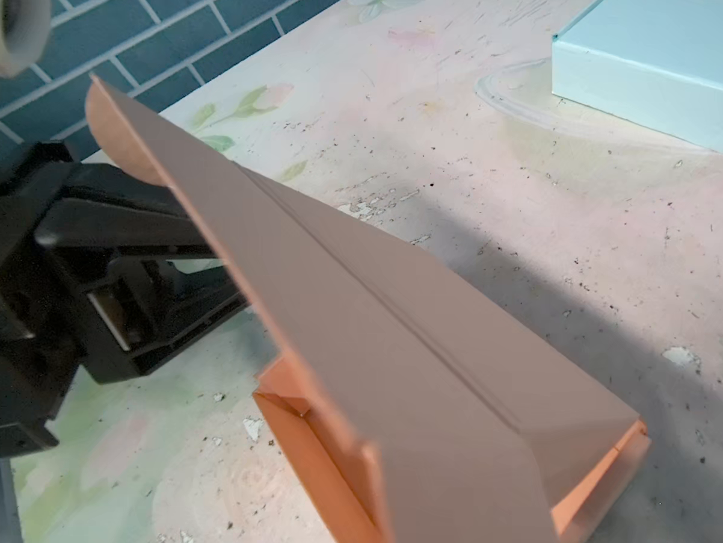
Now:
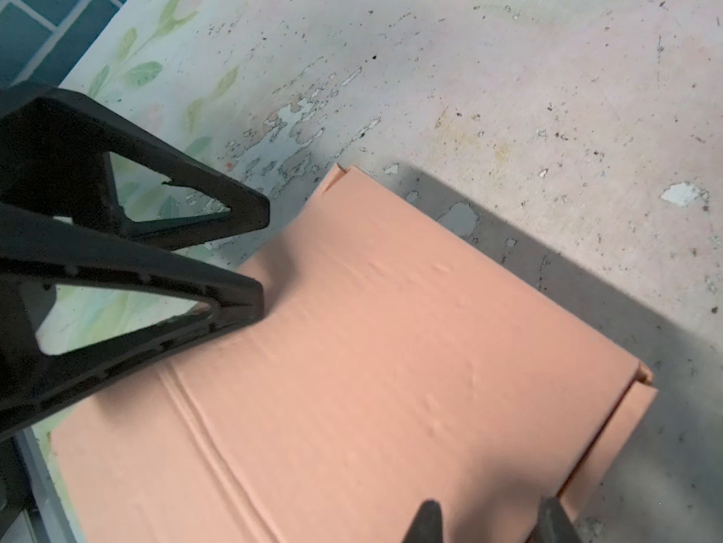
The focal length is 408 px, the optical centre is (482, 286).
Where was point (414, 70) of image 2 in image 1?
[465, 203]
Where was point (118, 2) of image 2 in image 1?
[202, 79]
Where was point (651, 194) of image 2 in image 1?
[655, 350]
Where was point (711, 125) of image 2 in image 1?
[704, 306]
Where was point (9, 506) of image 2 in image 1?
out of view
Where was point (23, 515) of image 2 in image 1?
out of view
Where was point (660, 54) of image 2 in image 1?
[666, 241]
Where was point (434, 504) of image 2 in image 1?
moved
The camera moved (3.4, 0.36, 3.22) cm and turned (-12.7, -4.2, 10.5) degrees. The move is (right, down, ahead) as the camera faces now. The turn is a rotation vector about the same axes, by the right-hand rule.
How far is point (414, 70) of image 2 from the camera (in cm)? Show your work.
Match in image 1: (465, 203)
Lens distortion: small, but non-square pixels can throw off triangulation
Depth ≈ 24.8 cm
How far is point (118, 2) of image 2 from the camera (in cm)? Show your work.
Match in image 1: (202, 79)
Lens distortion: small, but non-square pixels can throw off triangulation
Depth ≈ 46.4 cm
